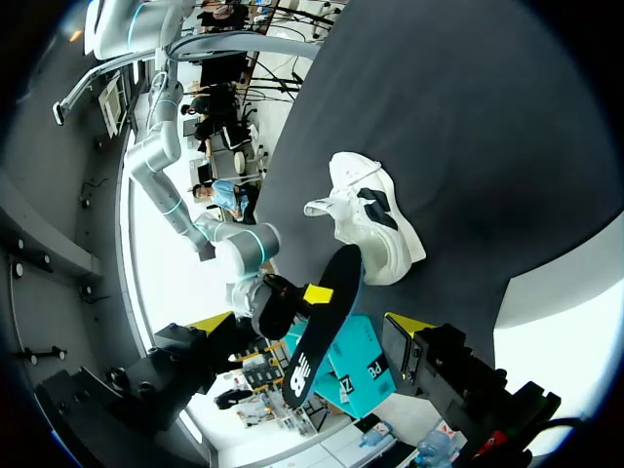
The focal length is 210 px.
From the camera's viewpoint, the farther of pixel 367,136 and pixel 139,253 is pixel 139,253.
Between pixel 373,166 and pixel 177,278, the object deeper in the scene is pixel 177,278.
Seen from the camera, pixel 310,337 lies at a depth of 10.3 inches.
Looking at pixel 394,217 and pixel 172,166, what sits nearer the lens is pixel 394,217.
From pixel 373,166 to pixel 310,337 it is 12.6 inches.
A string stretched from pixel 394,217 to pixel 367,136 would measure 7.2 inches.
